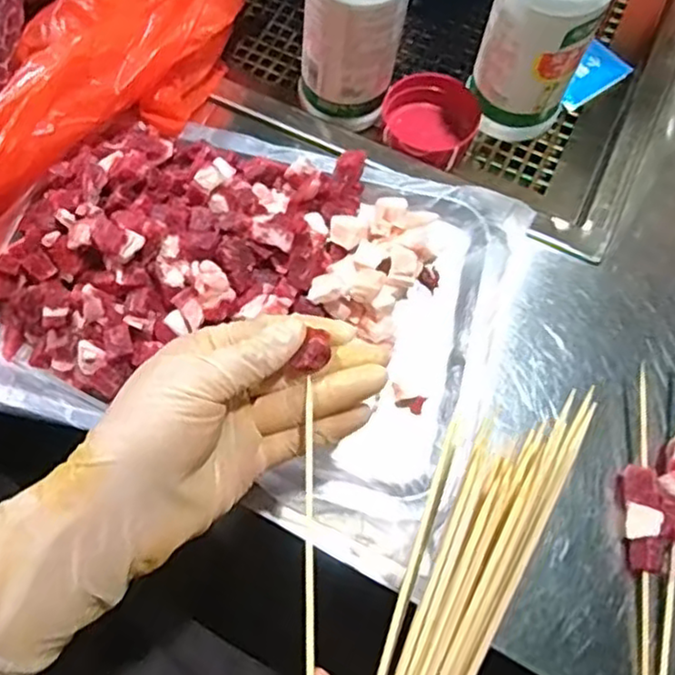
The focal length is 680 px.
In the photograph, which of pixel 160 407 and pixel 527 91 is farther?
pixel 527 91

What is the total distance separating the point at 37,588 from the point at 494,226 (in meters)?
0.309

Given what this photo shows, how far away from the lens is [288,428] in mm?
310

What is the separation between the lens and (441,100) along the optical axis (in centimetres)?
47.4

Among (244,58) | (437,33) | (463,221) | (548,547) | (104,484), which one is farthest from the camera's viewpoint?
(437,33)

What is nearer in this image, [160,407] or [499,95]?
[160,407]

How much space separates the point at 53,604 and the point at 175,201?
223mm

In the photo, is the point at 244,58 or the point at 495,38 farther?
the point at 244,58

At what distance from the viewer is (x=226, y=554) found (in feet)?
1.680

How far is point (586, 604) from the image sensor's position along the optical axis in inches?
14.65

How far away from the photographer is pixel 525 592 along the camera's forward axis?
369mm

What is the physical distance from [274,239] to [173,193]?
68mm

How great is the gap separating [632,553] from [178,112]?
36.7 cm

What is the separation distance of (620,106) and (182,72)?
1.011ft

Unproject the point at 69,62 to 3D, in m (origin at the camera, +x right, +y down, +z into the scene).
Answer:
(-0.157, -0.161, 0.373)

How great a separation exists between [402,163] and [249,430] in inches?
8.91

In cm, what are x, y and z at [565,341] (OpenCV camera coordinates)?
(13.2, 0.1, 41.3)

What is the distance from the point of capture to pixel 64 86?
379 mm

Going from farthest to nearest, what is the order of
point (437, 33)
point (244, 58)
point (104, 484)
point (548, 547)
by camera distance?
point (437, 33), point (244, 58), point (548, 547), point (104, 484)

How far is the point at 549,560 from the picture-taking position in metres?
0.376

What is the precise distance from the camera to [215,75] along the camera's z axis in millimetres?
464

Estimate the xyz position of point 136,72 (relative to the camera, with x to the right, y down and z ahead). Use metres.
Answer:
(-0.125, -0.165, 0.400)

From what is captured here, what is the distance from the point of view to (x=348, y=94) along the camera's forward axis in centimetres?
43.8
